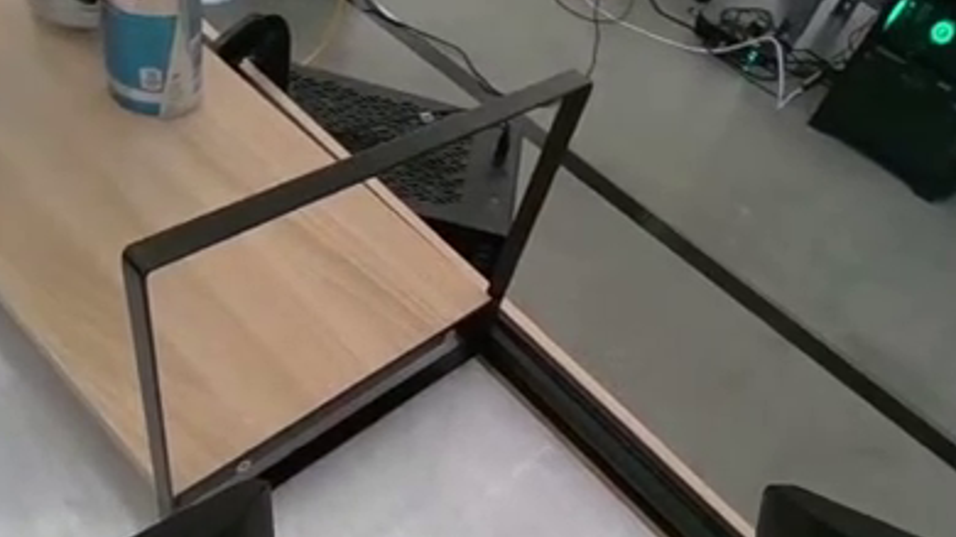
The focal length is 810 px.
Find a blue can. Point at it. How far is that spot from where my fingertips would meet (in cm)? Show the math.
Where the fingertips would meet: at (528, 516), depth ≈ 10.9 cm
Blue can: at (155, 35), depth ≈ 41.5 cm
Forward = object depth − fingertip depth = 41.5 − 10.9 = 30.6 cm
Right of the fingertips ≈ -16.4 cm
Down from the fingertips ≈ -19.7 cm
Total distance = √(forward² + right² + down²) = √(30.6² + (-16.4)² + (-19.7)²) = 39.9 cm
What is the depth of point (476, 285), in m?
0.439
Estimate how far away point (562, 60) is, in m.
2.516
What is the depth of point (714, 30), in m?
2.849
